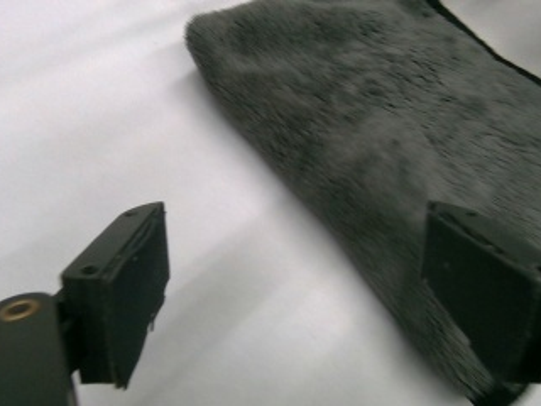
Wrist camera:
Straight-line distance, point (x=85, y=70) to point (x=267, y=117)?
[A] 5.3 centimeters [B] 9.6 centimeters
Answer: [B] 9.6 centimeters
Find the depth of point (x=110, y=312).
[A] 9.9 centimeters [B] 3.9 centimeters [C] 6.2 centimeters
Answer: [C] 6.2 centimeters
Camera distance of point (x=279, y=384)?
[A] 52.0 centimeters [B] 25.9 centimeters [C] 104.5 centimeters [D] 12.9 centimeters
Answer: [D] 12.9 centimeters
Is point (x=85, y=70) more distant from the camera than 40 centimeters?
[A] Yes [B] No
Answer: [B] No
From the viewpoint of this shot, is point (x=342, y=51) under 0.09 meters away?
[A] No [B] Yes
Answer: [A] No
